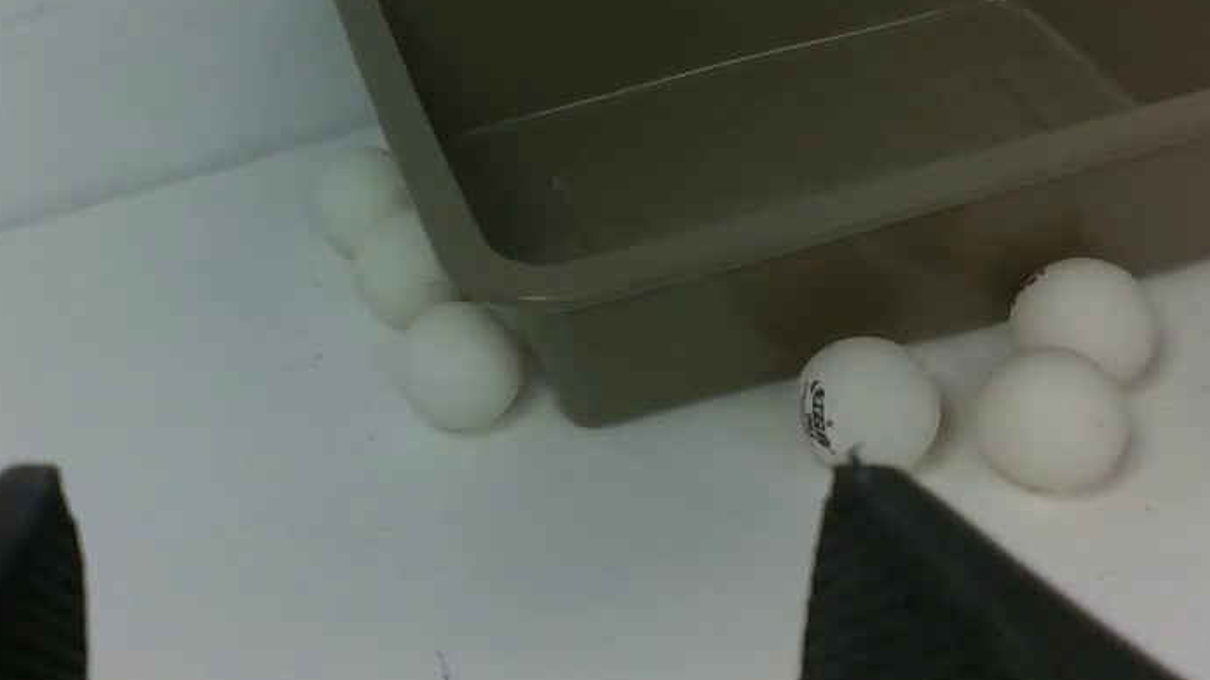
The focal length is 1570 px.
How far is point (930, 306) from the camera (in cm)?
49.9
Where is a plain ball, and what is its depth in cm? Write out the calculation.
Location: (1053, 412)
Edge pixels: (1052, 349), (1052, 492)
Size in the image = 492 - 349 = 143 px
True size: about 4.1 cm
Depth = focal length * true size / size in the image = 1570 * 4.1 / 143 = 45.0 cm
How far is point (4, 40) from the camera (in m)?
0.60
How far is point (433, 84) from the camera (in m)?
0.62
